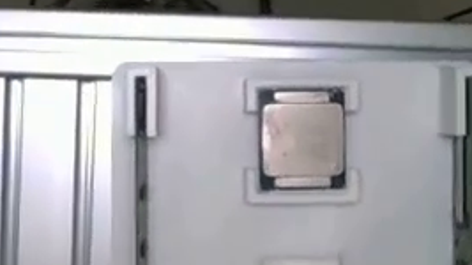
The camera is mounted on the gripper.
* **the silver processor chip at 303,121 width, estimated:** 4.2 centimetres
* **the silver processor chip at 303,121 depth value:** 35.6 centimetres
